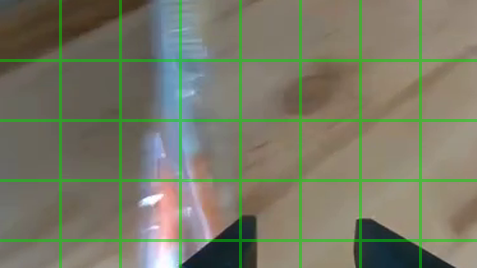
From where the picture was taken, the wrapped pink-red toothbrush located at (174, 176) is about 17.1 cm away.
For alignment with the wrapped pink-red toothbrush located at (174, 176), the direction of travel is left.
